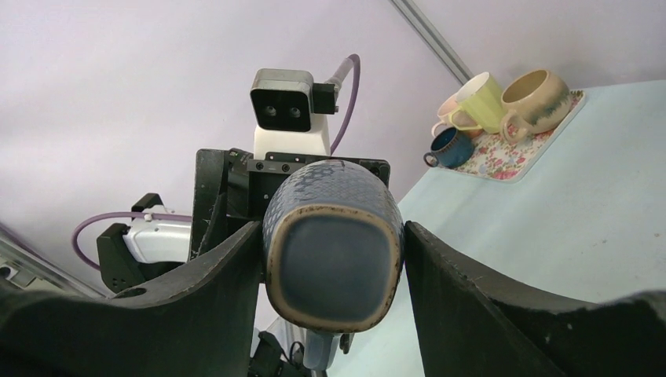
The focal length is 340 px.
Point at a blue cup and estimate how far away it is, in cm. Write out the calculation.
Location: (451, 147)
Endpoints: (433, 167), (465, 134)
Size in the image = √((465 - 433)² + (167 - 134)²) = 46 px
True size ≈ 10.3 cm
Depth = focal length · true size / size in the image = 340 · 10.3 / 46 = 76.1 cm
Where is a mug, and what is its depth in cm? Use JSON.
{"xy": [537, 97], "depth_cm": 55.1}
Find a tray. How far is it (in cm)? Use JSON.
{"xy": [500, 161], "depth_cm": 64.6}
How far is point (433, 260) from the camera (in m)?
0.104
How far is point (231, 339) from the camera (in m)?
0.099
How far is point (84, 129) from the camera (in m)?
0.742
